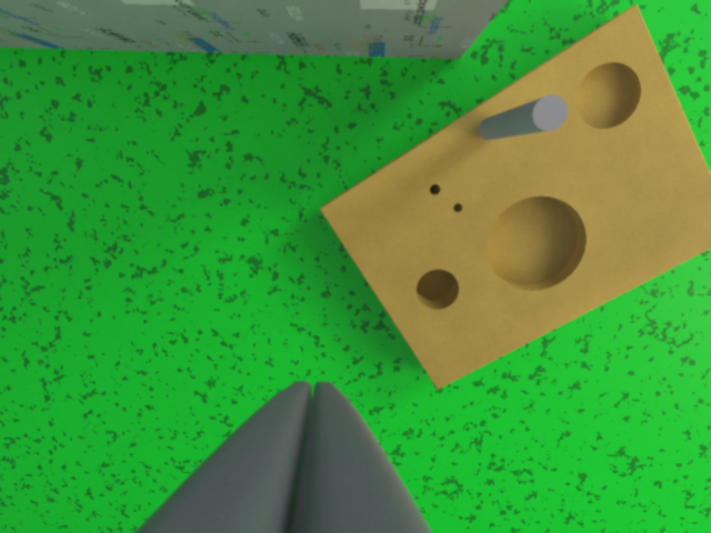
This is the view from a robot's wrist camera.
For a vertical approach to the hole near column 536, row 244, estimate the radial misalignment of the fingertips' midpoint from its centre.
Around 10cm
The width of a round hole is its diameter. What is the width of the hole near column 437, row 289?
Around 2cm
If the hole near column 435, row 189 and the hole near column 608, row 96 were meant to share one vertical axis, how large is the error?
Around 8cm
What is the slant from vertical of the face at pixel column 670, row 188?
Around 90 degrees
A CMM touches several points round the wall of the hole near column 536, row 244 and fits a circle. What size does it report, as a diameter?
Around 5cm
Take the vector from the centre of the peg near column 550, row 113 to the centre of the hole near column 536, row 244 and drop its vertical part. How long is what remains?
Around 6cm
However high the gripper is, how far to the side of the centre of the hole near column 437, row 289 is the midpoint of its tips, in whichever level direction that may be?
Around 5cm
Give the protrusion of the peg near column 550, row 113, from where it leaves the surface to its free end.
Around 7cm
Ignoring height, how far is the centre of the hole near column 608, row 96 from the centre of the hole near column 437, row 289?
Around 11cm
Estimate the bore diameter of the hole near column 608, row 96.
Around 3cm
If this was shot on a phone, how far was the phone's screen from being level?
Around 15 degrees
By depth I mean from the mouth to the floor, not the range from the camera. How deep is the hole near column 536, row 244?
Around 1cm
